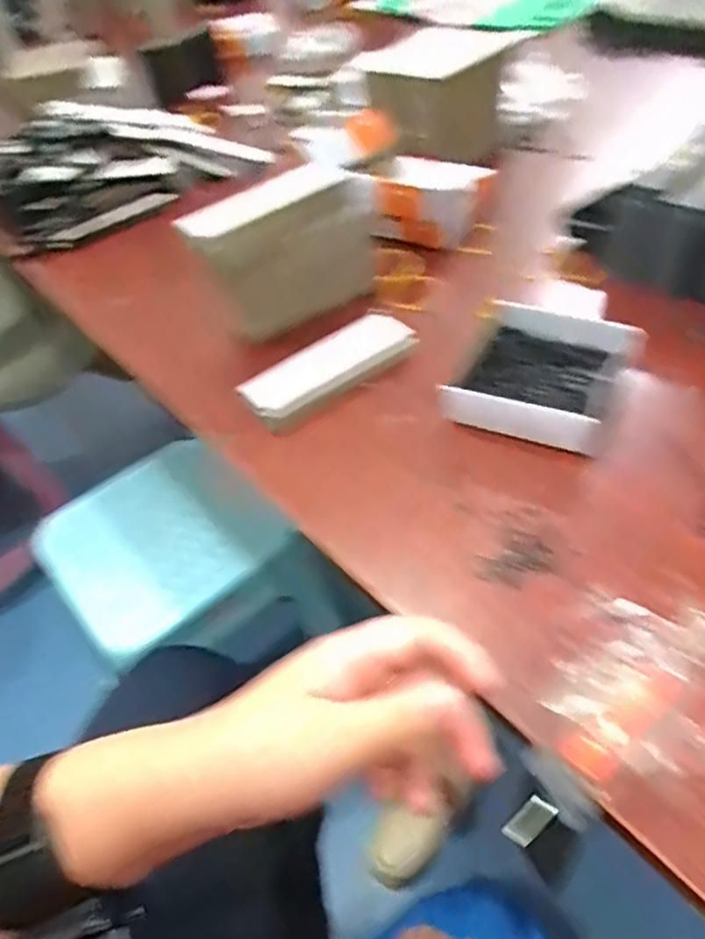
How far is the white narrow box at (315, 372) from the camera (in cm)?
49.0
